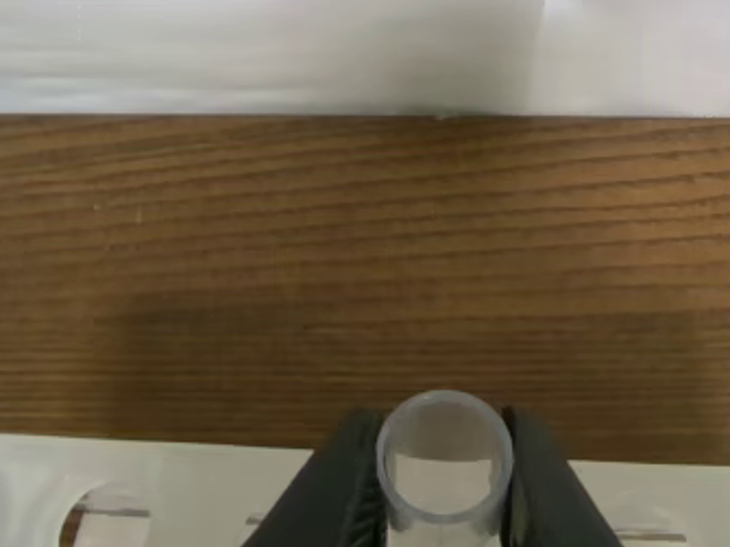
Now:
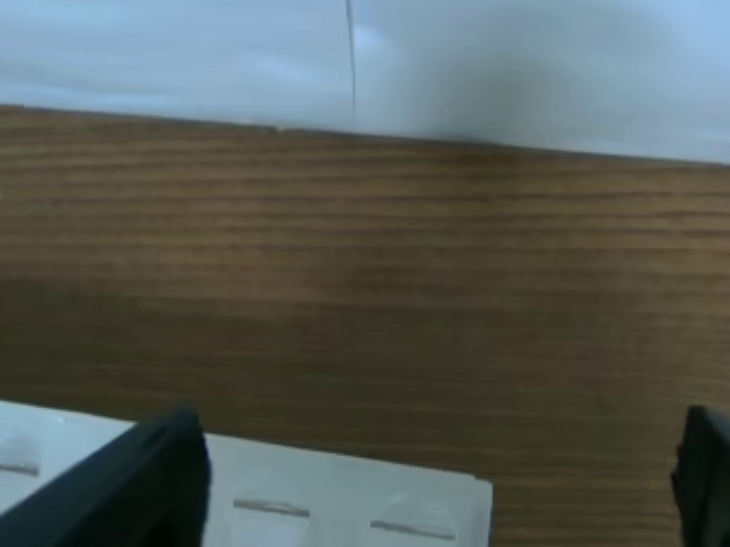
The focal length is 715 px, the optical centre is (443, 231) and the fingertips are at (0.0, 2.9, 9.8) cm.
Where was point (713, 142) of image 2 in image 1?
out of view
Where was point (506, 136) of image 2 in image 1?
[704, 106]
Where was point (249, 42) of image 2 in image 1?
[418, 18]
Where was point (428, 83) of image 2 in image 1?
[625, 50]
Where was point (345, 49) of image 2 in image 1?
[531, 18]
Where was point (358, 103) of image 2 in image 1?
[535, 80]
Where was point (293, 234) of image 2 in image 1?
[478, 237]
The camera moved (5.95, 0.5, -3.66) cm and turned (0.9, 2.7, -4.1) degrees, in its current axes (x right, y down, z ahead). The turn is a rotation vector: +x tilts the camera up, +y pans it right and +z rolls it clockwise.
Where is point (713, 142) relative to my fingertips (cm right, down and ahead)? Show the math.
In image 1: out of view, so can't triangulate
Estimated depth ≈ 29.7 cm
Right of the camera = (x - centre x) * depth / focal length = (713 - 443) * 29.7 / 715 = 11.2 cm
Down from the camera = (y - centre y) * depth / focal length = (142 - 231) * 29.7 / 715 = -3.7 cm
From the fingertips = (right, down, depth) - fingertips = (11.2, -3.7, 29.7) - (0.0, 2.9, 9.8) = (11.2, -6.6, 19.9) cm
Is that point where the fingertips would close? no
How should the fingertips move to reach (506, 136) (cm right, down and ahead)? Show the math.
In image 1: (704, 106)
Lens distortion: small
With the camera's turn undone = (704, 106) rotated by (-0.9, -2.7, 4.1) degrees = (674, 137)
Parallax in x = 674 - 506 = 168 px
Pixels from centre = 674 - 443 = 231 px
Depth = (focal length * move right - pixels from centre * move ahead) / parallax = (715 * 5.95 - 231 * (-3.66)) / 168 = (4254.25 - (-845.46)) / 168 = 5099.71 / 168 = 30.4 cm
Right of the camera = (x - centre x) * depth / focal length = (506 - 443) * 30.4 / 715 = 2.7 cm
Down from the camera = (y - centre y) * depth / focal length = (136 - 231) * 30.4 / 715 = -4.0 cm
From the fingertips = (right, down, depth) - fingertips = (2.7, -4.0, 30.4) - (0.0, 2.9, 9.8) = (2.7, -6.9, 20.6) cm
Is that point where the fingertips would close? no
